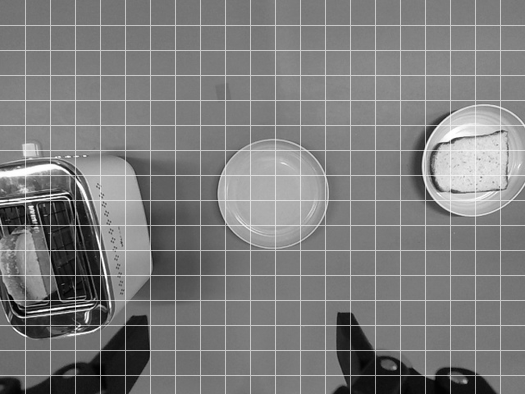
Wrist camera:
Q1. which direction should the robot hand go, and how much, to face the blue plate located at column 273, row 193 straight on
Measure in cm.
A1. Right by 2.5 cm, then up by 3.8 cm.

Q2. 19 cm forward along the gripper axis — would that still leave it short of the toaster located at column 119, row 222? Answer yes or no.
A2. Yes.

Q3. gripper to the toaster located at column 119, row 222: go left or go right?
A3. Left.

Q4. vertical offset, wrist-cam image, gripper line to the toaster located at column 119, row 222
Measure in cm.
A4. Up by 0.2 cm.

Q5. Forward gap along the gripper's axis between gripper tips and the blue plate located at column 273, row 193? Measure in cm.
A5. ~42.6 cm.

